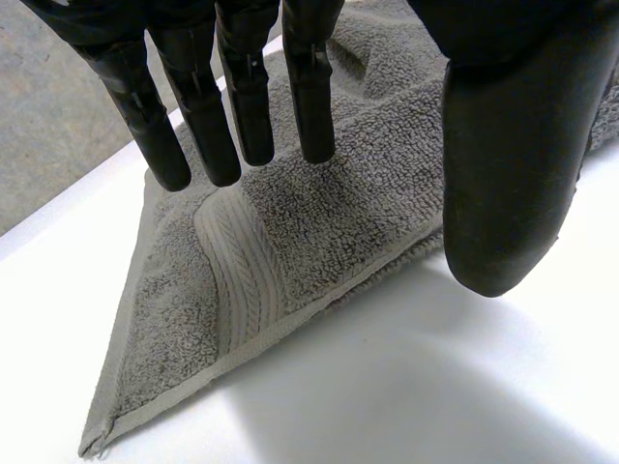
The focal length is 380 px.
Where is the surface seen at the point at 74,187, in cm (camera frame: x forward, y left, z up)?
(56.9, 35.6, 7.3)

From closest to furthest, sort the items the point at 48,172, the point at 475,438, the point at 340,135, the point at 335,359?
the point at 475,438
the point at 335,359
the point at 340,135
the point at 48,172

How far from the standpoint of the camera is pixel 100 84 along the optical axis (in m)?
0.571

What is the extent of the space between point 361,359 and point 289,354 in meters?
0.028

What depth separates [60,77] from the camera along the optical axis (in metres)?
0.544

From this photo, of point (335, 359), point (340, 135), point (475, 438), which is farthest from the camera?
point (340, 135)

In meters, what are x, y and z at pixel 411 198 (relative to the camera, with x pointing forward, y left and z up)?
(0.157, -0.042, 0.015)

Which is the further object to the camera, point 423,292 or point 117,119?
point 117,119

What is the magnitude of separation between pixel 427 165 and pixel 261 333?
0.099 metres

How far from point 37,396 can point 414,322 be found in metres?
0.209

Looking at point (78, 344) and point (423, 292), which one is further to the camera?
point (78, 344)

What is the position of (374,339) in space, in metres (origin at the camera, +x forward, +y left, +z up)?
(0.128, -0.022, -0.035)

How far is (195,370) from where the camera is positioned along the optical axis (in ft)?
0.490

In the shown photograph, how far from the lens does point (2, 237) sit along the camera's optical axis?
554 millimetres

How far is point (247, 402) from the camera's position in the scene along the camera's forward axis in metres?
0.133

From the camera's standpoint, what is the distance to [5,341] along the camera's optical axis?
27.0 centimetres

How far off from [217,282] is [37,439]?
11.6 centimetres

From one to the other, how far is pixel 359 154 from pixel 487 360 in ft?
0.338

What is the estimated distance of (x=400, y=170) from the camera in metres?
0.166

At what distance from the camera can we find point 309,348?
13.6cm

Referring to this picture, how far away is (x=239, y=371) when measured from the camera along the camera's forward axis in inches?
5.61

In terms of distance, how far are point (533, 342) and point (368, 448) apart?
0.185ft

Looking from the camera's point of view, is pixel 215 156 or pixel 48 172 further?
pixel 48 172
